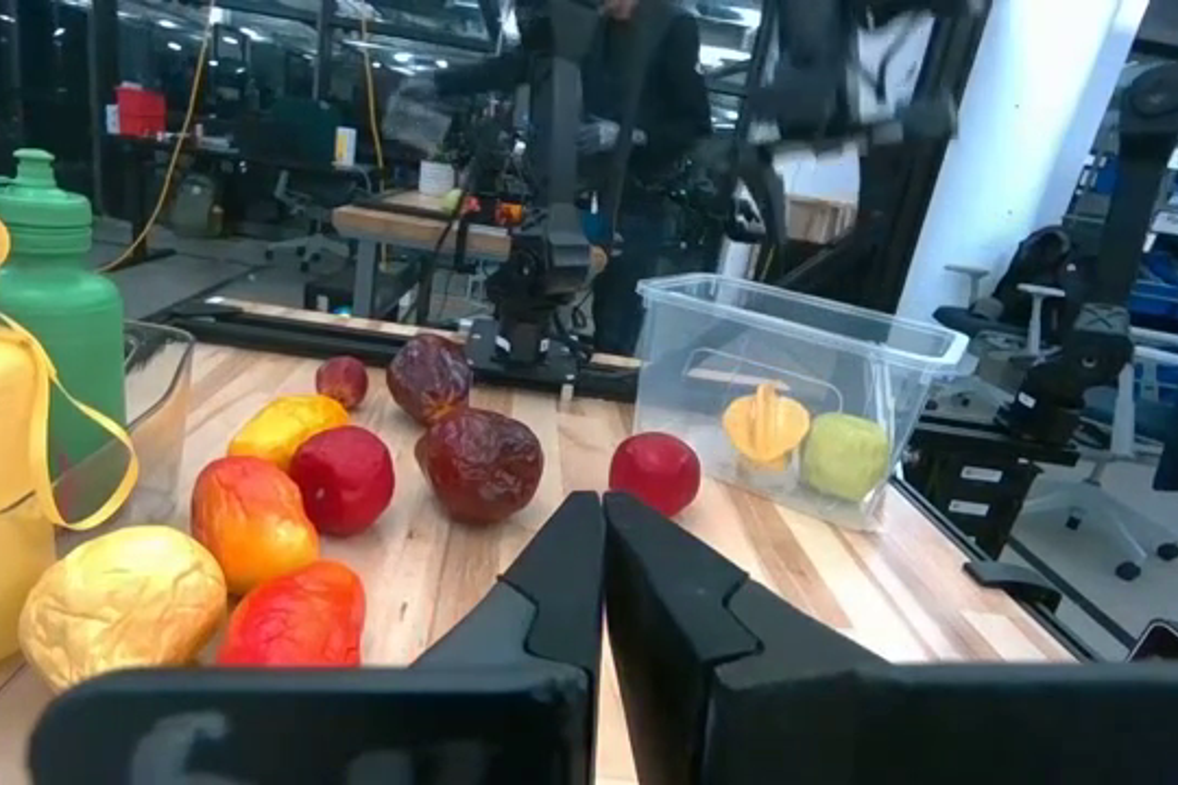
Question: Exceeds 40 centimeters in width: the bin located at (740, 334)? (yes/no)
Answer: no

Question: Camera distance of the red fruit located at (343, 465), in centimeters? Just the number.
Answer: 42.7

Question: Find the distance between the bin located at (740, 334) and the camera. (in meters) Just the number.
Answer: 0.559

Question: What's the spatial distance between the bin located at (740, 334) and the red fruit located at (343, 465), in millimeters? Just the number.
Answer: 319

